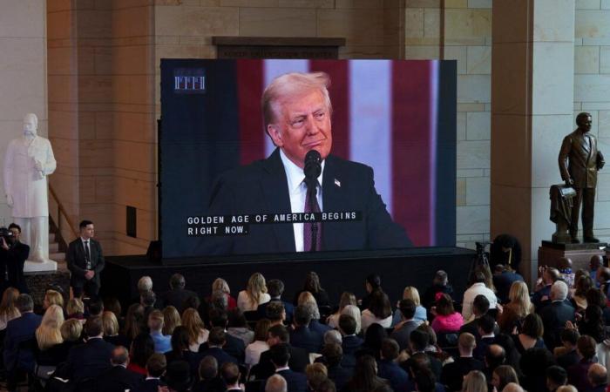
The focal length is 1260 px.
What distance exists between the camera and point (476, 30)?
935 inches

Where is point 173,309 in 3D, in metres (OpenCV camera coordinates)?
(-1.32, 1.14, 12.69)

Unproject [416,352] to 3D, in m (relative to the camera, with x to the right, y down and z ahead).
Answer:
(0.99, 1.39, 11.20)

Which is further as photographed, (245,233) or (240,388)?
(245,233)

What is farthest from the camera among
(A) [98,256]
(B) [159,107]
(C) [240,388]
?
(B) [159,107]

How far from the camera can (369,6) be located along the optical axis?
24.2m

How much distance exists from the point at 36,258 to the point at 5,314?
5.16 m

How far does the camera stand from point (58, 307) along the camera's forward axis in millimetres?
12648

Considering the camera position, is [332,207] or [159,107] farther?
[159,107]

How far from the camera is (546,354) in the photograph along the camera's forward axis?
1052 cm

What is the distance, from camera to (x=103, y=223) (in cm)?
2419

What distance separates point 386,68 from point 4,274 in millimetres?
6334

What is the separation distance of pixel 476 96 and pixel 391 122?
5.47 metres

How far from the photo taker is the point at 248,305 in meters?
14.8

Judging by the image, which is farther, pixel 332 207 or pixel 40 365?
pixel 332 207

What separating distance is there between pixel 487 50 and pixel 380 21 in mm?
2132

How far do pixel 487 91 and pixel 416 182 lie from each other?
542 centimetres

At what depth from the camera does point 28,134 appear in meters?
18.4

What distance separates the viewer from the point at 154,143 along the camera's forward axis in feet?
74.3

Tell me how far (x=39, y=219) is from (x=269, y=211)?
3411 millimetres

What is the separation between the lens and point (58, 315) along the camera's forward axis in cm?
1252

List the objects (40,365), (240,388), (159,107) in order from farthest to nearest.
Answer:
(159,107) > (40,365) > (240,388)

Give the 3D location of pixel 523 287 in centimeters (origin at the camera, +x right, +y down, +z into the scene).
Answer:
(234, 98, 1350)
